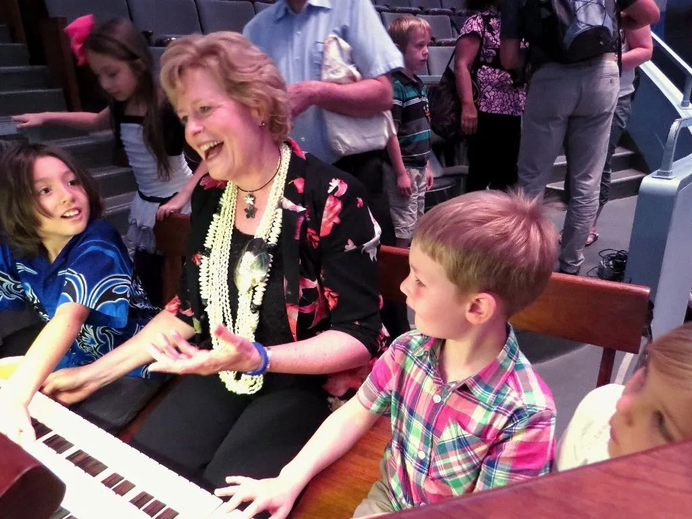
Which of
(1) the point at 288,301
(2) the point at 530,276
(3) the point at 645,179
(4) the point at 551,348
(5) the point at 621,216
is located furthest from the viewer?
(5) the point at 621,216

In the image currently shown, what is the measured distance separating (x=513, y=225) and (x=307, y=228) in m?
0.47

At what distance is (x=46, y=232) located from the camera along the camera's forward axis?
127 cm

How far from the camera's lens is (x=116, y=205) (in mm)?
3150

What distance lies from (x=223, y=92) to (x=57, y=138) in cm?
283

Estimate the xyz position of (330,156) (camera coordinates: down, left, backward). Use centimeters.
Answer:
(-31, 5, -158)

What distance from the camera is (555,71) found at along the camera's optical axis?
2.20 meters

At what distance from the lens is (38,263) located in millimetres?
1301

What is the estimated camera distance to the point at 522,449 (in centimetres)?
79

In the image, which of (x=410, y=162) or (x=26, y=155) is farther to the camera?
(x=410, y=162)

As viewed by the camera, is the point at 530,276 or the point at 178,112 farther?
the point at 178,112

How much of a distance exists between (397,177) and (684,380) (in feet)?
6.55

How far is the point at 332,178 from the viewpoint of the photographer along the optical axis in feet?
3.78

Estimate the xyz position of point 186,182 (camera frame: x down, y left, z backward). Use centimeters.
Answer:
(-28, 58, -195)

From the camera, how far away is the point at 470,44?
2.91 meters

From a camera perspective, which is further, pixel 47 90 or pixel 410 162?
pixel 47 90

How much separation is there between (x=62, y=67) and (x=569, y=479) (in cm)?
414

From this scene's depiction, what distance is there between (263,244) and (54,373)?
541 millimetres

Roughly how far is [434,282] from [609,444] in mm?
338

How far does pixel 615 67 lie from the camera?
217 cm

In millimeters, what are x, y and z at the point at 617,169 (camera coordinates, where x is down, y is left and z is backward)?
(-848, -2551, -5004)

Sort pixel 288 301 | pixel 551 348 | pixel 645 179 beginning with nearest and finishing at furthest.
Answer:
pixel 288 301 < pixel 645 179 < pixel 551 348

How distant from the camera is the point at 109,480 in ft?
2.67
